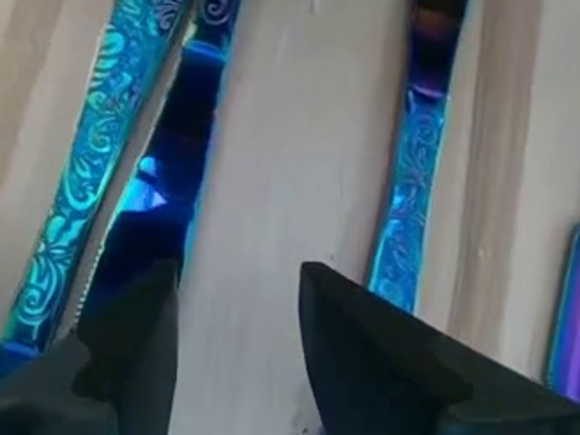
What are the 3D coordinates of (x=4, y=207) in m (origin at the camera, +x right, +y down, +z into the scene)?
(-0.065, -0.002, 0.122)

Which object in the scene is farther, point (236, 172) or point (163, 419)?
point (236, 172)

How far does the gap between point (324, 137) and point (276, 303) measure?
4.2 cm

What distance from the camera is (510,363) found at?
0.480 feet

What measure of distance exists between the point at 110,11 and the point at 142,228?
0.179 ft

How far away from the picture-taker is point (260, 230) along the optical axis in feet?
0.45

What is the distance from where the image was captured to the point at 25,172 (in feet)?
0.41

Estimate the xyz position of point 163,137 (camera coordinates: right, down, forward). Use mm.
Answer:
(-30, -19, 133)

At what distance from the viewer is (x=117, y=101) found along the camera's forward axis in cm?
13.1

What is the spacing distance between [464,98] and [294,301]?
0.07m

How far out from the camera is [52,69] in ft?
0.42

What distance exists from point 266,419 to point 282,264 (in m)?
0.04

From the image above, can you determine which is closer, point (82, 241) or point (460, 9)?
point (82, 241)

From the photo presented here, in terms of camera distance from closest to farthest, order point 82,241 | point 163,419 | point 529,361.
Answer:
point 163,419, point 82,241, point 529,361

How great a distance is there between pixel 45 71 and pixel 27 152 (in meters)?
0.02

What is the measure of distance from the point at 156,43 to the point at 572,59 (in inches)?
4.24

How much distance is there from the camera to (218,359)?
0.13 meters

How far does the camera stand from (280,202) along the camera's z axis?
138 mm

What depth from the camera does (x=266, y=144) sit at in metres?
0.14

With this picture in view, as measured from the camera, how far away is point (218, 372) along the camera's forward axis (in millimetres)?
130

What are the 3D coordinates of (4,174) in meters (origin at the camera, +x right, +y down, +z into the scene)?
(-0.066, -0.010, 0.123)

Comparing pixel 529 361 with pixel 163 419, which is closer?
pixel 163 419

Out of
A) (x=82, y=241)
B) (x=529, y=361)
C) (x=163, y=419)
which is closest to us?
(x=163, y=419)
